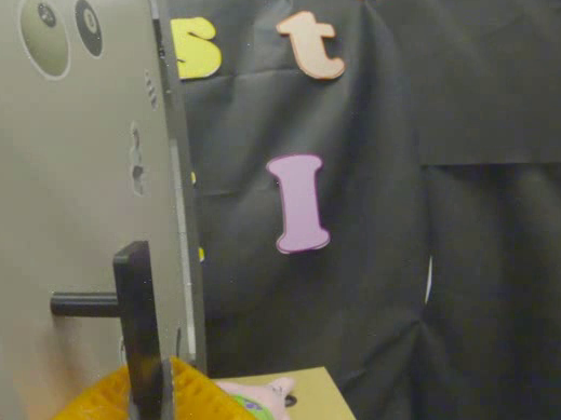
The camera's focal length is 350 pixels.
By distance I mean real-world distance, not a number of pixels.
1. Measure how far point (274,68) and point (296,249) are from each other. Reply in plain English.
About 63.2 cm apart.
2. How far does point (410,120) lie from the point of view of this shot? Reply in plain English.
It's 108.3 cm away.
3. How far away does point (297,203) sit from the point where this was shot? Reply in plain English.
About 105.2 cm.
